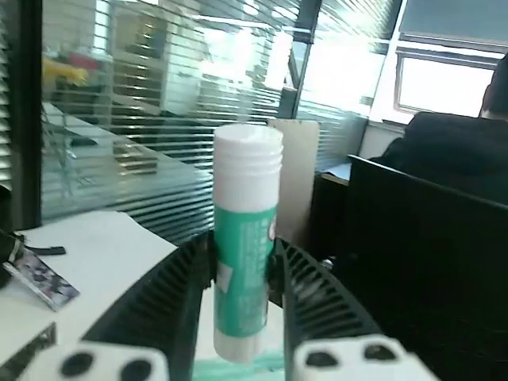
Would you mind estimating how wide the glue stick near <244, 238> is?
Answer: 2.0 cm.
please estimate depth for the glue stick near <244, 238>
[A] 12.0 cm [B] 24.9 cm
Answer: [A]
